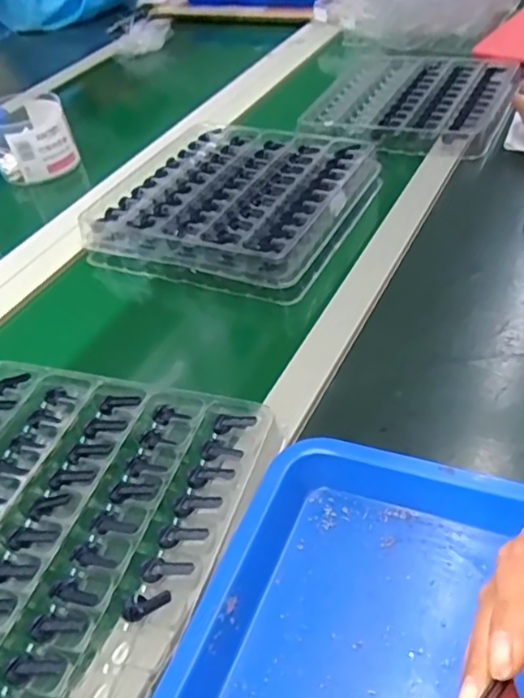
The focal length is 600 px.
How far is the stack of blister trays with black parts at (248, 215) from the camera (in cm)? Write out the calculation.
Edges: (83, 244), (380, 165)
Actual size: about 34.6 cm
Size in pixels = sqrt((380 - 83)^2 + (244 - 165)^2) = 307 px
Distance = focal length * actual size / size in pixels = 600 * 34.6 / 307 = 67.6 cm
